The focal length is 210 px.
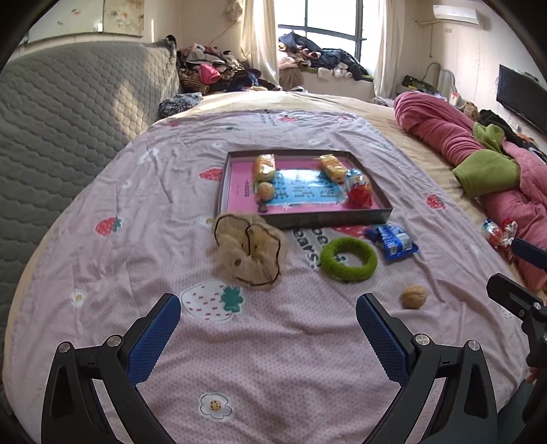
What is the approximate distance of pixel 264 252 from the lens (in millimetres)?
261

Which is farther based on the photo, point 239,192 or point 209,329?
point 239,192

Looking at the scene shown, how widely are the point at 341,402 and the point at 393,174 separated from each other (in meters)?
0.519

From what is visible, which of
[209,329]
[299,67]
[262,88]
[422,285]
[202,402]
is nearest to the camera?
[202,402]

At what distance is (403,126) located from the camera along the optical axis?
78.0 cm

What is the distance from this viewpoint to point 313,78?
2.167 m

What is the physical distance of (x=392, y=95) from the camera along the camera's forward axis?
2199 millimetres

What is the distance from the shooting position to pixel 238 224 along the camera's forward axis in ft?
0.901

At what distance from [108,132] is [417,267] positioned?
3.341 feet

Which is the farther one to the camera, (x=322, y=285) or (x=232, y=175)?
(x=232, y=175)

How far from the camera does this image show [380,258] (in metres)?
0.284

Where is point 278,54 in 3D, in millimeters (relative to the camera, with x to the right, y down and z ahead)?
(95, -2179, 1866)

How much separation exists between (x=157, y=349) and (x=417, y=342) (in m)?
0.114

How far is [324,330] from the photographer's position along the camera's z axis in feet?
0.693

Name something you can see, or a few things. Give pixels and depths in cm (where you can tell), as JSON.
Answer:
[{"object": "beige scrunchie", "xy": [250, 253], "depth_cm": 27.0}, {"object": "green scrunchie", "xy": [349, 260]}, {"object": "grey padded headboard", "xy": [68, 113]}, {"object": "loose walnut", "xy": [414, 297], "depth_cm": 21.3}, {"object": "dark tray", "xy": [328, 220], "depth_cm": 33.5}, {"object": "blue snack pack", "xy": [393, 241], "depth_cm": 28.1}]

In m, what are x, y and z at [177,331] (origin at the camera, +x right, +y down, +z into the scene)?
(-0.106, 0.111, 0.205)

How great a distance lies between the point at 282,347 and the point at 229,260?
119mm

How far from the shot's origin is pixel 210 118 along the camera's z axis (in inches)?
29.32
